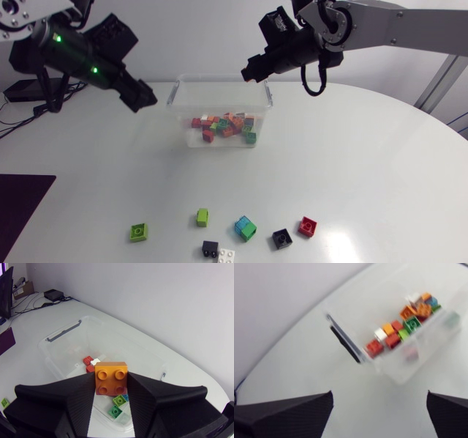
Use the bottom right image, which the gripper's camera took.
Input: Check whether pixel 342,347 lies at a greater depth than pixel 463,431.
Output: yes
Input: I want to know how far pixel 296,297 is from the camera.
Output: Depth: 58.4 centimeters.
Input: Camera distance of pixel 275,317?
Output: It's roughly 58.6 centimeters from the lens.
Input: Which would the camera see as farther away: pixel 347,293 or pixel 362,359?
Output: I think pixel 347,293.
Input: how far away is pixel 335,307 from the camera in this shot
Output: About 32.3 centimeters.
